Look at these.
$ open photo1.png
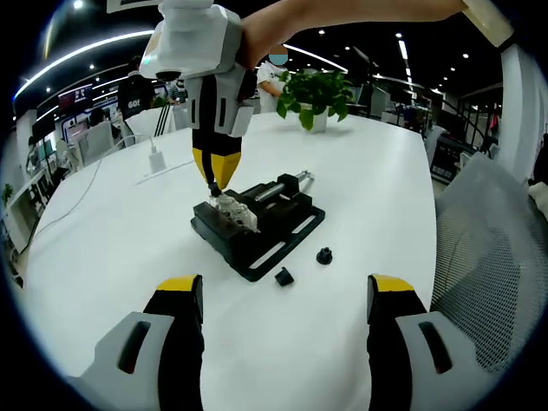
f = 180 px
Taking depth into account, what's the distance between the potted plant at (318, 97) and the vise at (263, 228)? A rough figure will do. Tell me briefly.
Looks like 647 millimetres.
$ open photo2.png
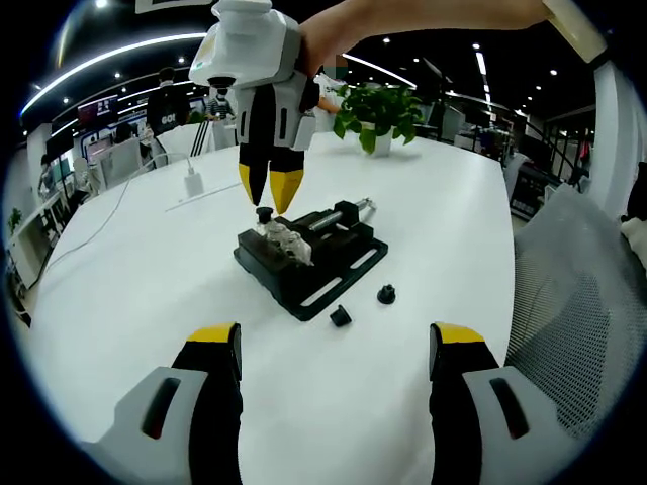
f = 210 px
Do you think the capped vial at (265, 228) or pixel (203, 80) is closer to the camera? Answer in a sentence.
Pixel (203, 80) is closest.
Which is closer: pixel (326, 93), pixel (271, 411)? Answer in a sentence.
The closer one is pixel (271, 411).
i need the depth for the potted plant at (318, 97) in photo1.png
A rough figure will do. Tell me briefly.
Somewhere near 624 millimetres.
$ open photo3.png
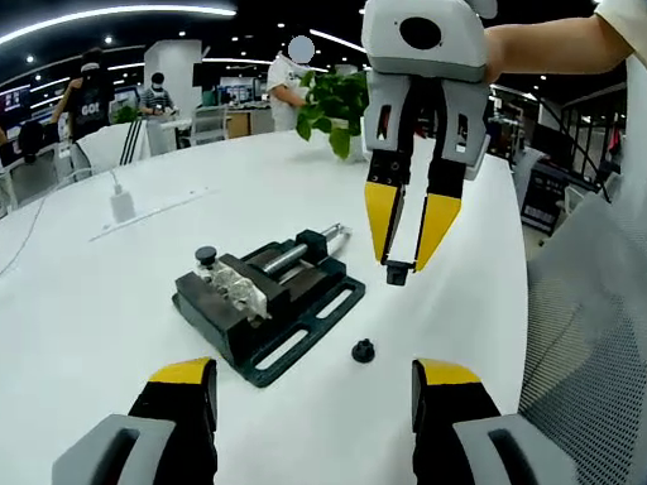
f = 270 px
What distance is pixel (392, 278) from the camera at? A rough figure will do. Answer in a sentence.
That's 153 millimetres.
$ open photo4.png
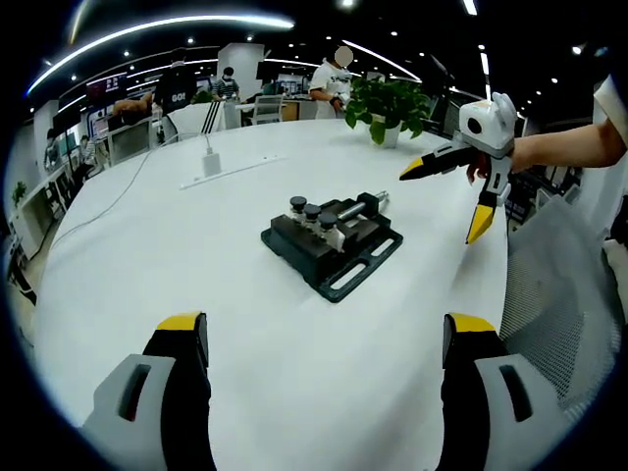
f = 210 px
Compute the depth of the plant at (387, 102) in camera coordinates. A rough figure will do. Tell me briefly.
623 millimetres from the camera.
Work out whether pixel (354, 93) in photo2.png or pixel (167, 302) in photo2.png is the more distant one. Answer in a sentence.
Pixel (354, 93) in photo2.png is farther.
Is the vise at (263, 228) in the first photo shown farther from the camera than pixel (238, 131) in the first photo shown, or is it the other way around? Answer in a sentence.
I think the vise at (263, 228) in the first photo shown.
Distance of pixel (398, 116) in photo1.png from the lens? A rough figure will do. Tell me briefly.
About 3382 millimetres from the camera.
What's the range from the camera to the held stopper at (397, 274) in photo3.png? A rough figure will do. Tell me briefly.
152 millimetres from the camera.
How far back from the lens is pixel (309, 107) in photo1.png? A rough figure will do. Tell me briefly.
Looks like 651 millimetres.
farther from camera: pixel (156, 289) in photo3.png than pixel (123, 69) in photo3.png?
No
